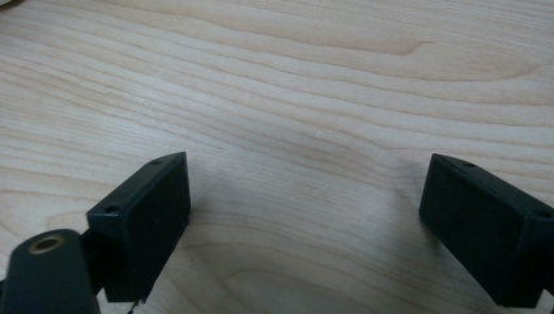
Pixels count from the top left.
From where the picture was taken, the spot at pixel 311,207 is about 10.4 cm away.
Along the camera's viewing axis, the spot at pixel 456,15 is 15.0 cm out.
The distance between the lens and the spot at pixel 152,230 is 6.9 cm.
Of the spot at pixel 252,24 and the spot at pixel 467,100, the camera is farther from the spot at pixel 252,24.
distance from the spot at pixel 152,230 to the spot at pixel 456,15 is roughly 17.7 cm
Along the camera's viewing axis, the spot at pixel 505,215 is 6.2 cm out.
The spot at pixel 371,166 appears at a camera distance of 11.1 cm.
